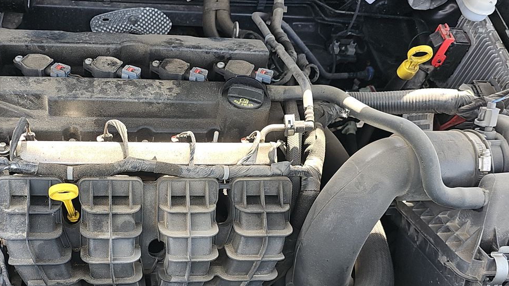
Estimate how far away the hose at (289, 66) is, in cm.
80.7
